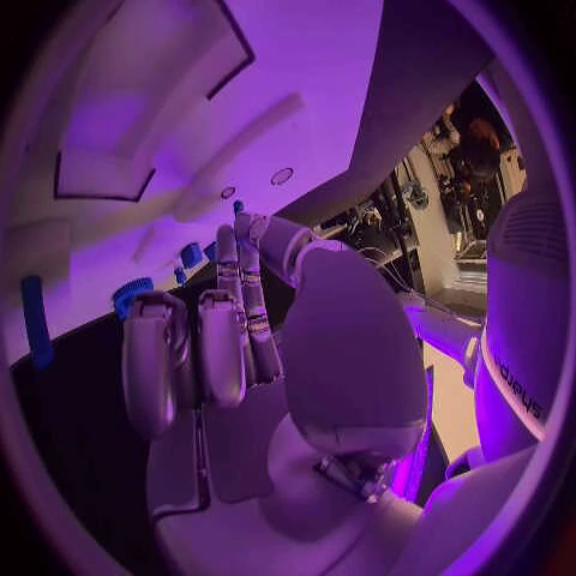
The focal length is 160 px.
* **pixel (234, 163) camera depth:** 9 cm
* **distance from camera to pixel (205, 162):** 8 cm
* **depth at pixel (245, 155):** 9 cm
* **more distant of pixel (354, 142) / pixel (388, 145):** pixel (388, 145)
